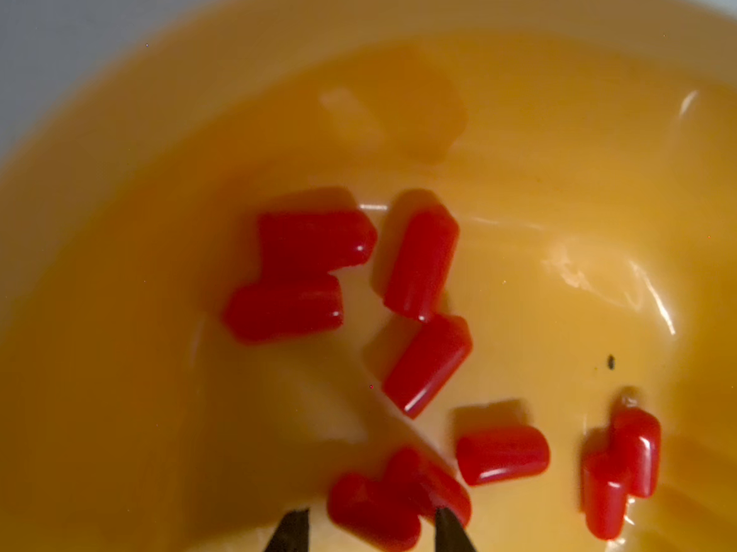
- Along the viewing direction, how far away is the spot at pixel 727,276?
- 4.2 in
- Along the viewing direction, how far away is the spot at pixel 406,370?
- 3.9 in
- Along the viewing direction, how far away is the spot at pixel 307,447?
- 3.9 in
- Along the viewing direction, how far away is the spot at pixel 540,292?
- 4.3 in
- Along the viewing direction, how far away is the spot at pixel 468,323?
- 4.2 in
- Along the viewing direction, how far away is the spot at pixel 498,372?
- 4.3 in
